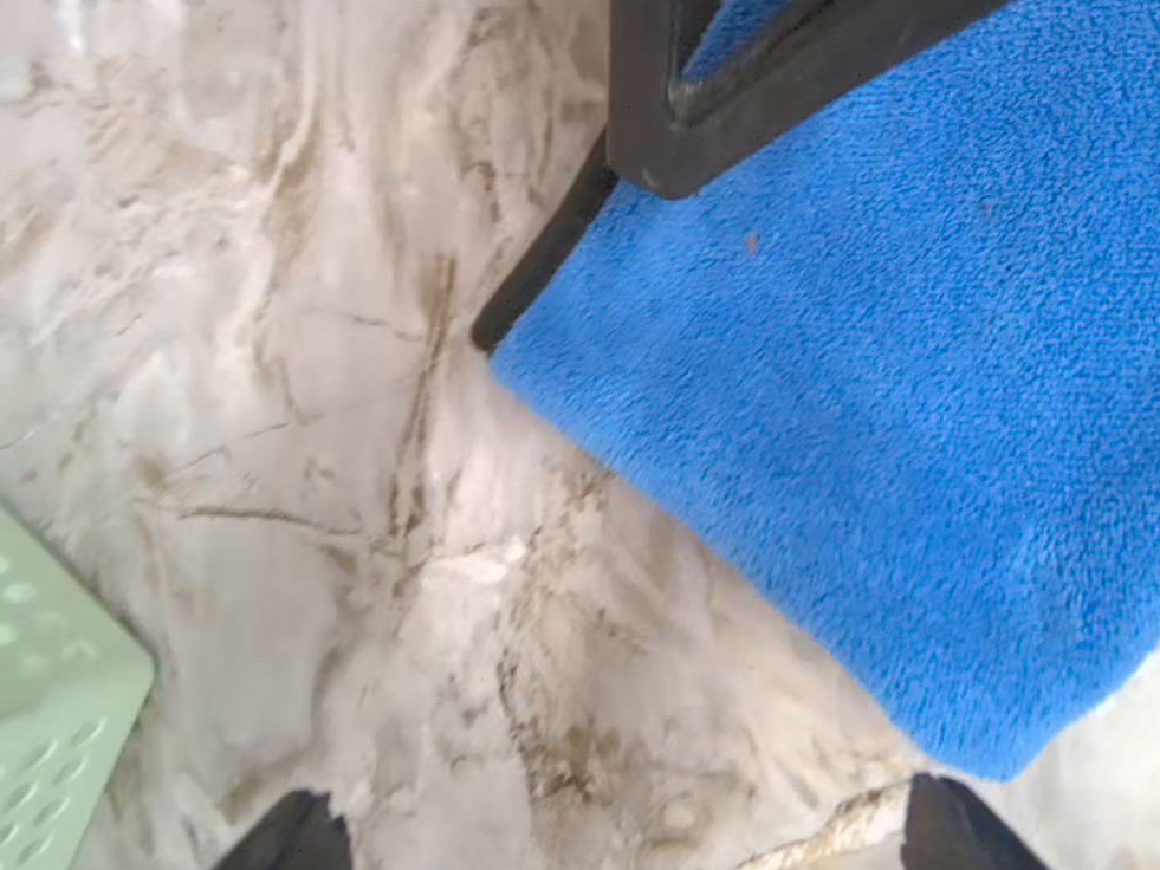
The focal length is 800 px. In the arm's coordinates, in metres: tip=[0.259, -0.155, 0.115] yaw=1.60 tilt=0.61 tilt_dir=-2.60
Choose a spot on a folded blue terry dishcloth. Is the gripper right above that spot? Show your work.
Folded blue terry dishcloth: at (1041, 324)
Where the gripper would land: (766, 614)
Error right in the picture ≈ 0.058 m
Error up in the picture ≈ 0.061 m
Picture right, in the arm's axes = (cos(yaw), sin(yaw)) = (cos(1.60), sin(1.60)) = (-0.029, 1.000)
Picture up, in the arm's axes = (-sin(yaw), cos(yaw)) = (-1.000, -0.029)
Move = error right * picture right + error up * picture up = 0.058 * (-0.029, 1.000) + 0.061 * (-1.000, -0.029) = (-0.063, 0.056) m
Target = tip + move = (0.259, -0.155) + (-0.063, 0.056) = (0.196, -0.099) m
Distance to move = sqrt((-0.063)^2 + 0.056^2) = 0.084 m
Lined up (within 0.02 m)? 0.084 >= 0.02, so no
